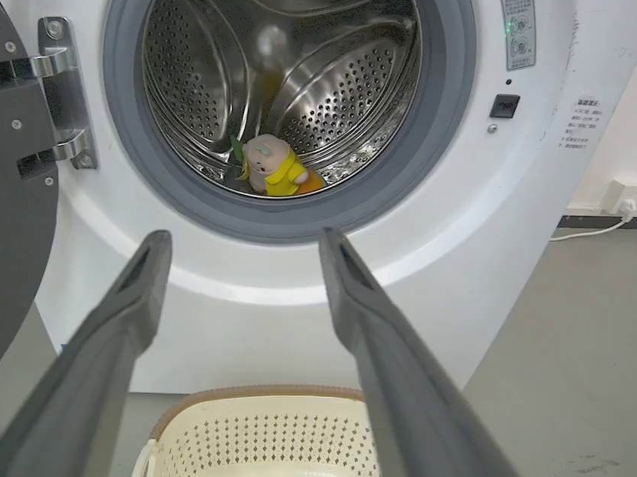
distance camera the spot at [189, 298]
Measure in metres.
0.44
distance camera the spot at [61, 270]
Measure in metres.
0.39
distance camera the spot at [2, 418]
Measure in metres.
0.50
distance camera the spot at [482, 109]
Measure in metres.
0.37
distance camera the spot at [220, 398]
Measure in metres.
0.44
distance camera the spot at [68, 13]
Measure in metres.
0.27
